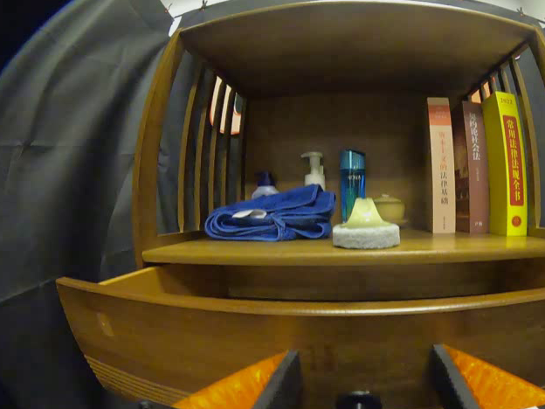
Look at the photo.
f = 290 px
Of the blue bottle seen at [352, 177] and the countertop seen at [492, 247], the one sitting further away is the blue bottle.
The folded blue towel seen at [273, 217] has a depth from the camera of 396 mm.
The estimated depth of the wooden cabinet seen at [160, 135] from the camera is 378 mm.
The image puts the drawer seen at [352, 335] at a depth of 128 mm.
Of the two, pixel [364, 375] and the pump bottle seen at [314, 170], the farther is the pump bottle seen at [314, 170].
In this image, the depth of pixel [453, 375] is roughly 81 mm.
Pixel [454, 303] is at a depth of 116 mm.
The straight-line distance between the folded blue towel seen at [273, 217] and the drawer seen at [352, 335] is 277 mm.
